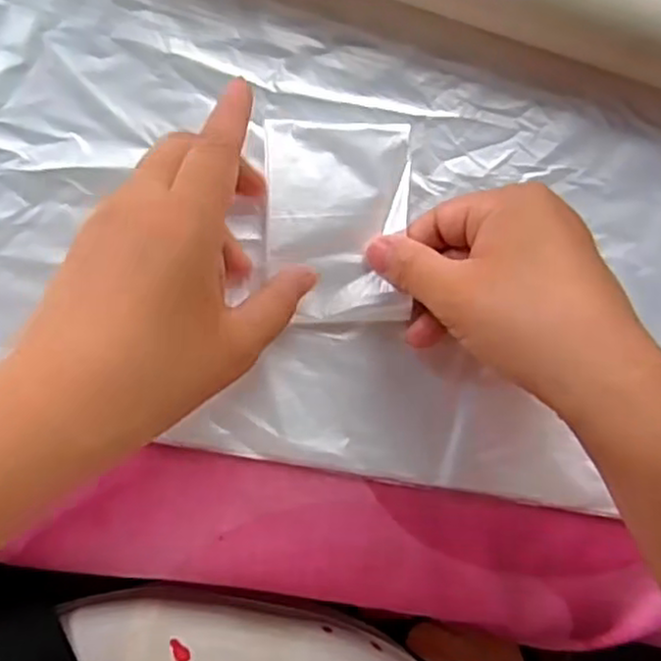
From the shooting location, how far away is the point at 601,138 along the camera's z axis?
0.321 m

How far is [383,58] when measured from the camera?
310 millimetres

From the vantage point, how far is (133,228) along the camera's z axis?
23.2 cm

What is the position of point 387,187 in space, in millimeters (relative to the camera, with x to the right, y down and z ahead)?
(25, -61, 303)

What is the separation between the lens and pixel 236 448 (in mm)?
308

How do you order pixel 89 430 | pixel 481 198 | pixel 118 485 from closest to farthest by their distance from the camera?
1. pixel 89 430
2. pixel 481 198
3. pixel 118 485

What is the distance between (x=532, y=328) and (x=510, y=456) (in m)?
0.101

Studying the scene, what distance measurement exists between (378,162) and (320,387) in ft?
0.330

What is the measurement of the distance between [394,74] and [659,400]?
0.578 feet

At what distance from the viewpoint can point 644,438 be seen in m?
0.232

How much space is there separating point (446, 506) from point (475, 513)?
0.014 metres

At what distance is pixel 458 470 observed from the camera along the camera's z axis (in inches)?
12.59

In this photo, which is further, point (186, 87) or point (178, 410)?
point (186, 87)

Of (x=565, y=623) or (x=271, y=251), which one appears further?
(x=565, y=623)

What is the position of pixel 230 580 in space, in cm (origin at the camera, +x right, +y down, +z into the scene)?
(-4.5, 11.2, 31.6)

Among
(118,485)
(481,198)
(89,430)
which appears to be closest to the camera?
(89,430)

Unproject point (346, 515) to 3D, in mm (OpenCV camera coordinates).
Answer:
(7, 83, 317)

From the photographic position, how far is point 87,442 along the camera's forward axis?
0.217 meters

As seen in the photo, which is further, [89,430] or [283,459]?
[283,459]

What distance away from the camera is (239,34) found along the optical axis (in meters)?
0.302

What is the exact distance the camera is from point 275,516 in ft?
1.035

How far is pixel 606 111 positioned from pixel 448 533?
0.672ft

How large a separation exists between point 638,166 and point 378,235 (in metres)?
0.127
